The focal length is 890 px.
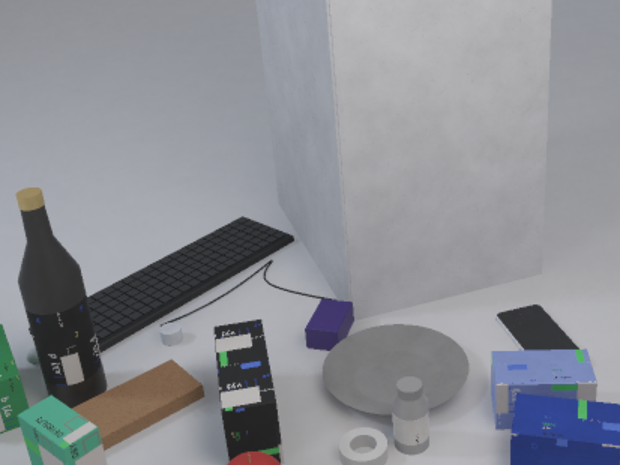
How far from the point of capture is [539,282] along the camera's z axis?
4.483 feet

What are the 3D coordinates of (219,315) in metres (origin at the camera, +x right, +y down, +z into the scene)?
(-0.136, 0.126, 1.368)

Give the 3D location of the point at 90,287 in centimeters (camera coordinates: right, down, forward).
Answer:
(-35.6, 8.9, 147.8)

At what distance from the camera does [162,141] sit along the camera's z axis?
2017 millimetres

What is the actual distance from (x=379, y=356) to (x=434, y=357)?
0.254 ft

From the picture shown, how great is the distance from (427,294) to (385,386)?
212 mm

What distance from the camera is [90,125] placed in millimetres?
2147

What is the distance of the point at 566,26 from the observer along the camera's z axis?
2.58 meters

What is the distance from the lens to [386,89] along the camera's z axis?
1.17 m

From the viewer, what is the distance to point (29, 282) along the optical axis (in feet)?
3.67

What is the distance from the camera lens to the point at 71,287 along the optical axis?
44.57 inches

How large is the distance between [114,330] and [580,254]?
0.74m

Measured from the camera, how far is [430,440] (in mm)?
1083

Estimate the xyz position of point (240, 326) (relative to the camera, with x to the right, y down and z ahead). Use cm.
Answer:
(-8.9, 12.2, 116.9)

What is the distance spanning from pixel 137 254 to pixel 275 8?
0.49 m

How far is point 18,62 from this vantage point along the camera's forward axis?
105.03 inches
